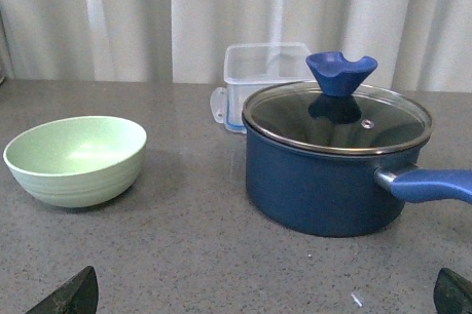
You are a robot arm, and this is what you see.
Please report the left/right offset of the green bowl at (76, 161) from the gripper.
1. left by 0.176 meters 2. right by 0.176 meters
1
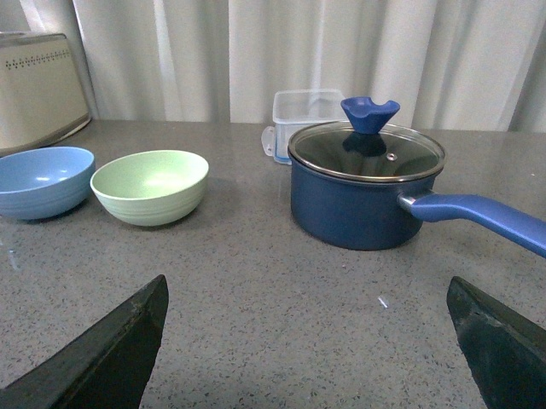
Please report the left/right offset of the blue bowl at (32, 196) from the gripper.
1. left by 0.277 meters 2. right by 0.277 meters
1
